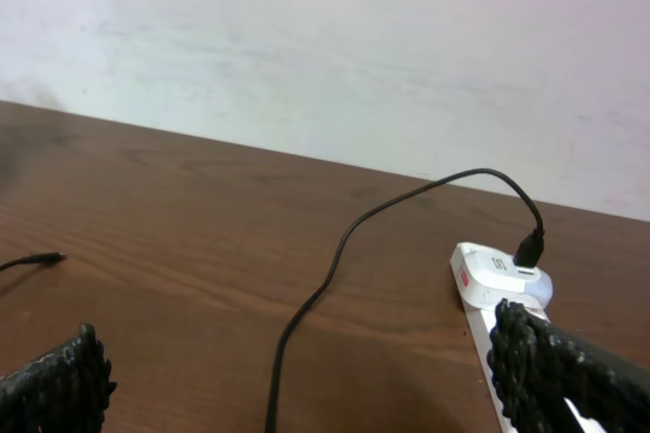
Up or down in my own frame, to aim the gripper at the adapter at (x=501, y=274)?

To aim directly at the adapter at (x=501, y=274), the end effector must shift, in its own frame, down.

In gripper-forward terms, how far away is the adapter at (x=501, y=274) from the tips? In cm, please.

19.6 cm.

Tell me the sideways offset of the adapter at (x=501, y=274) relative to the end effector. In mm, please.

Roughly 173 mm to the right for the adapter at (x=501, y=274).

